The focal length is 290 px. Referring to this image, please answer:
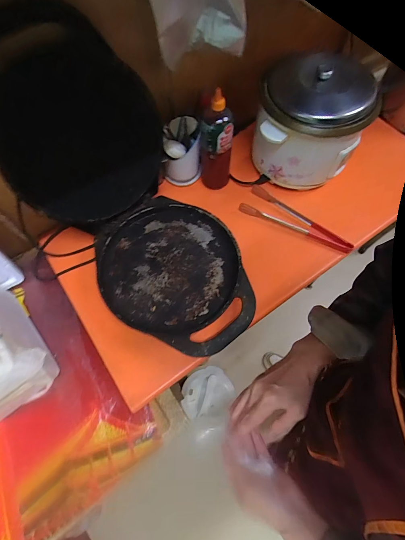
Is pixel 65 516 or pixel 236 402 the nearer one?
pixel 236 402

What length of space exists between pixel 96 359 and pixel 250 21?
82.4cm

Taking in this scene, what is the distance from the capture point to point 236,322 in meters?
0.67

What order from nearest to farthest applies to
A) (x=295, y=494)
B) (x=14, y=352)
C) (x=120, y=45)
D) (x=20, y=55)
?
1. (x=295, y=494)
2. (x=20, y=55)
3. (x=14, y=352)
4. (x=120, y=45)

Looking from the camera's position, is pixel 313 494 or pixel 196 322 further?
pixel 196 322

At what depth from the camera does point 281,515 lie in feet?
1.27

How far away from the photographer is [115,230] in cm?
77.8

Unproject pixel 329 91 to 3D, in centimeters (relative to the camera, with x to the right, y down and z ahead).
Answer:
(30.1, -42.5, 68.3)

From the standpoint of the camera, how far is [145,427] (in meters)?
0.67

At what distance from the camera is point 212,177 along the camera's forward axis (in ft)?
2.95

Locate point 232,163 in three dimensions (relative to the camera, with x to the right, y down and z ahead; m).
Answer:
(0.092, -0.331, 0.890)

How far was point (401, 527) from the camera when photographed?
8.92 inches

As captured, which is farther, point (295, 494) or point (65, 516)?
point (65, 516)

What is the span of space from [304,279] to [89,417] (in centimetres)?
63.6

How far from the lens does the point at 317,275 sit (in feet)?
2.57

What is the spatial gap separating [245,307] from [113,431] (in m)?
0.42

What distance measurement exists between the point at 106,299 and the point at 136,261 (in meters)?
0.13

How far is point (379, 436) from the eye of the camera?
0.914 feet

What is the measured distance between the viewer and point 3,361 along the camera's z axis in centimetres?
53.9

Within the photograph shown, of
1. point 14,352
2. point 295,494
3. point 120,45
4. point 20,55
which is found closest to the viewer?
point 295,494

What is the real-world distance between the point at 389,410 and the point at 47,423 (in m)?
0.72

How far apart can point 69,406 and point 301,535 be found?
22.03 inches

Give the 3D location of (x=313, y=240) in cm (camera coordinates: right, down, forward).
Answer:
(31.2, -8.3, 80.4)
